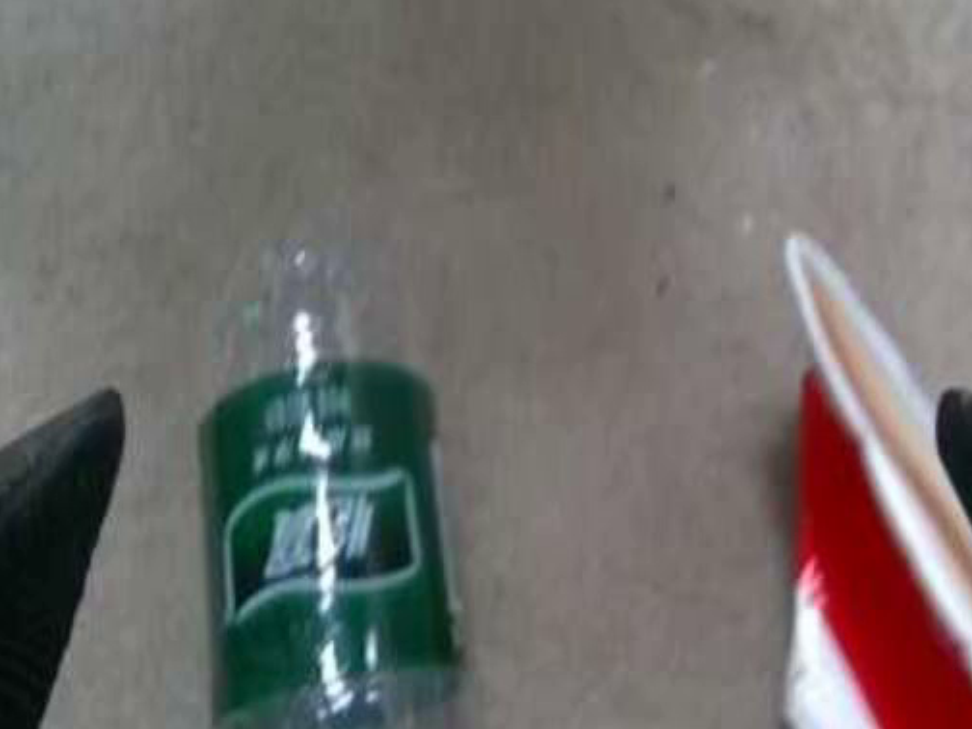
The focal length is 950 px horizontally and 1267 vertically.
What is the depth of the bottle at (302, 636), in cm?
21.3
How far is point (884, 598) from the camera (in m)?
0.241
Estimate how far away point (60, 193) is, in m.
0.280
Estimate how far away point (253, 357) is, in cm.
23.9
